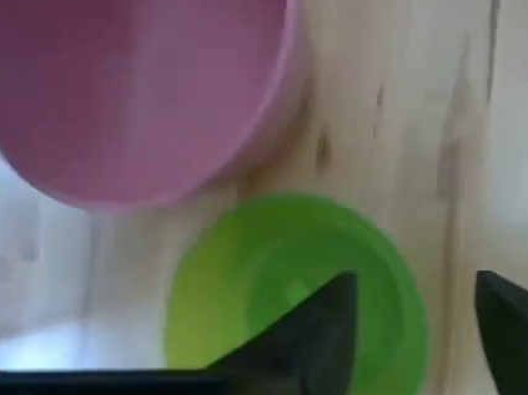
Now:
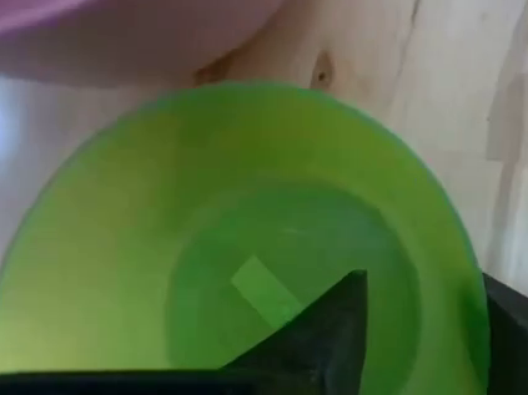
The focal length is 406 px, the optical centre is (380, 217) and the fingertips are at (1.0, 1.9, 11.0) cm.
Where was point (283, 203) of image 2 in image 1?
[310, 248]
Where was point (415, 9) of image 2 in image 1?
[379, 100]
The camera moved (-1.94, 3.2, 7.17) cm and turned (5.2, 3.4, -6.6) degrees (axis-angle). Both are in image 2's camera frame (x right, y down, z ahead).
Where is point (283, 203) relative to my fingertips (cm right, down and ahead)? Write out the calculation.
Same point in image 1: (310, 248)
Lens distortion: small
Corrected for the turn = (310, 248) rotated by (-5.2, -3.4, 6.6) degrees = (279, 276)
Parallax in y = 276 - 203 = 73 px
Pixels from centre = 276 - 217 = 59 px
Depth = (focal length × move down - pixels from centre × move ahead) / parallax = (406 × 3.2 - 59 × 7.17) / 73 = (1299.2 - 423.03) / 73 = 876.17 / 73 = 12.0 cm
Right of the camera = (x - centre x) × depth / focal length = (283 - 380) × 12.0 / 406 = -2.9 cm
Down from the camera = (y - centre y) × depth / focal length = (203 - 217) × 12.0 / 406 = -0.4 cm
Offset = (right, down, depth) - fingertips = (-2.9, -0.4, 12.0) - (1.0, 1.9, 11.0) = (-3.9, -2.3, 1.0) cm
Between the fingers? no
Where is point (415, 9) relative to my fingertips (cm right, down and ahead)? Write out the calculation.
Same point in image 1: (379, 100)
Lens distortion: small
Corrected for the turn = (379, 100) rotated by (-5.2, -3.4, 6.6) degrees = (366, 138)
Parallax in y = 138 - 9 = 129 px
Pixels from centre = 138 - 217 = -79 px
Depth = (focal length × move down - pixels from centre × move ahead) / parallax = (406 × 3.2 - (-79) × 7.17) / 129 = (1299.2 - (-566.43)) / 129 = 1865.63 / 129 = 14.5 cm
Right of the camera = (x - centre x) × depth / focal length = (415 - 380) × 14.5 / 406 = 1.2 cm
Down from the camera = (y - centre y) × depth / focal length = (9 - 217) × 14.5 / 406 = -7.4 cm
Offset = (right, down, depth) - fingertips = (1.2, -7.4, 14.5) - (1.0, 1.9, 11.0) = (0.2, -9.3, 3.5) cm
Between the fingers? no
